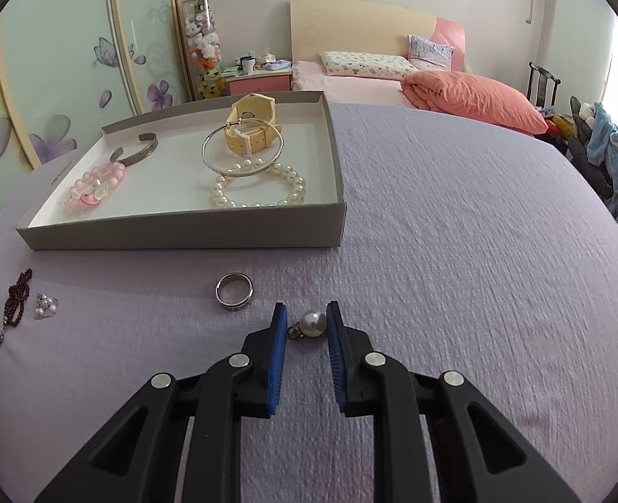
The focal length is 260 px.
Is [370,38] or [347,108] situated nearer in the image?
[347,108]

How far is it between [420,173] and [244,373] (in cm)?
21.1

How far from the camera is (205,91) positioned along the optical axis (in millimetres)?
1612

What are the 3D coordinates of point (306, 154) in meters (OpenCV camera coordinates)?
(-0.003, -0.086, 0.219)

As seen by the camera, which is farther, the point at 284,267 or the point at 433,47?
the point at 433,47

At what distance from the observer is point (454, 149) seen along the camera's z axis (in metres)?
0.244

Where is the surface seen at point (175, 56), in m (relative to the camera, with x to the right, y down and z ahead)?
(-1.022, -1.492, 1.357)

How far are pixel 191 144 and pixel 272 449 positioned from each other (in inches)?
11.05

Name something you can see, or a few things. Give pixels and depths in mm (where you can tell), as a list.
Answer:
- pearl pendant [312,323]: 119 mm
- grey tray [182,232]: 140 mm
- silver ring [234,291]
- pink bead bracelet [94,183]

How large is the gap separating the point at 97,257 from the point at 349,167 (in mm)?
223

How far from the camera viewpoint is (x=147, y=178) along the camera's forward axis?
0.211 meters

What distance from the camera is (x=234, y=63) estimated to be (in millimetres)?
1609

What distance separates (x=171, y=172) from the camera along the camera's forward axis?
21.3 cm

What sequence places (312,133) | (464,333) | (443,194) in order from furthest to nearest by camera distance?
(312,133) > (443,194) > (464,333)

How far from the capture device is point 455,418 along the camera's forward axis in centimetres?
4.8

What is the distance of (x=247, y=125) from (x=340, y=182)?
0.130 meters

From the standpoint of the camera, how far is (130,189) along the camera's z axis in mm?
202

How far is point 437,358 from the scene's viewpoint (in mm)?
112
